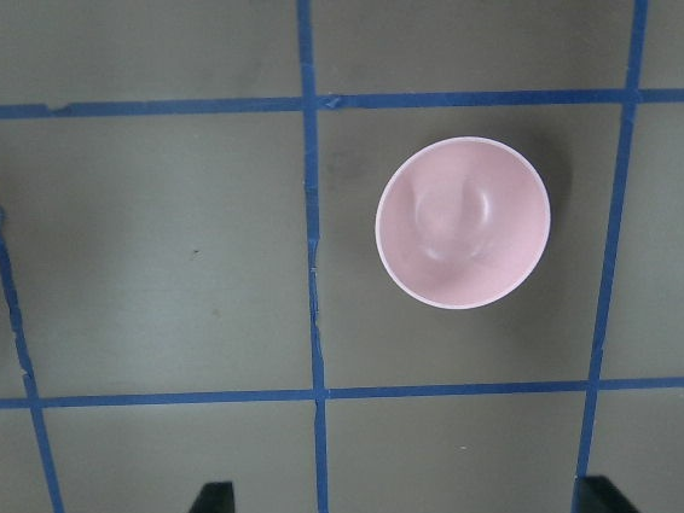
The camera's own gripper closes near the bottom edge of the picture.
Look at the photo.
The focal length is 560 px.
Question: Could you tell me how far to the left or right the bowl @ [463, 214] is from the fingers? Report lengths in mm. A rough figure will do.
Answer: 65 mm to the right, roughly.

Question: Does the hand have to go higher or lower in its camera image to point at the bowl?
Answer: Move the hand up.

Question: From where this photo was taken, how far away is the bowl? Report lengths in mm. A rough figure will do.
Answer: About 431 mm from the camera.

